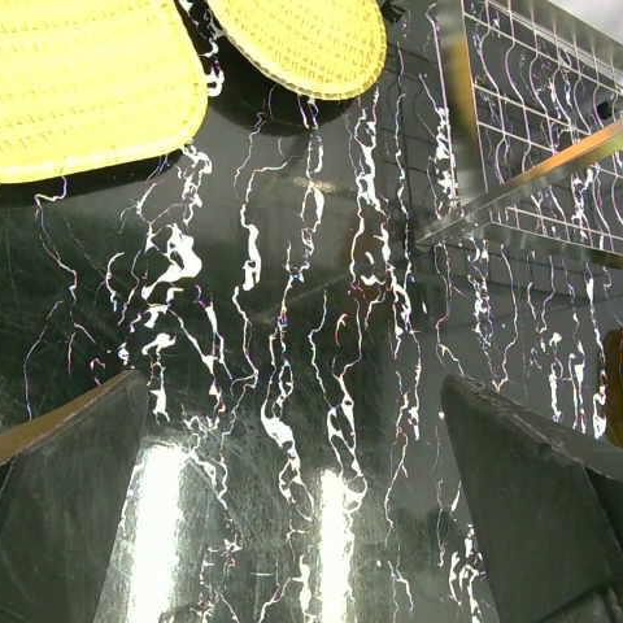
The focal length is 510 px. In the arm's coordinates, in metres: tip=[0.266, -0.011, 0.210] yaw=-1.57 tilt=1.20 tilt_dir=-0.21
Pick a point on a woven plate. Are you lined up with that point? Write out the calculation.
Woven plate: at (321, 48)
Spot straight below the gripper: (148, 421)
Error right in the picture ≈ 0.108 m
Error up in the picture ≈ 0.317 m
Picture right, in the arm's axes = (cos(yaw), sin(yaw)) = (cos(-1.57), sin(-1.57)) = (0.001, -1.000)
Picture up, in the arm's axes = (-sin(yaw), cos(yaw)) = (1.000, 0.001)
Move = error right × picture right + error up × picture up = 0.108 × (0.001, -1.000) + 0.317 × (1.000, 0.001) = (0.317, -0.108) m
Target = tip + move = (0.266, -0.011) + (0.317, -0.108) = (0.583, -0.119) m
Distance to move = √(0.317² + (-0.108)²) = 0.335 m
Lined up (within 0.02 m)? 0.335 ≥ 0.02, so no
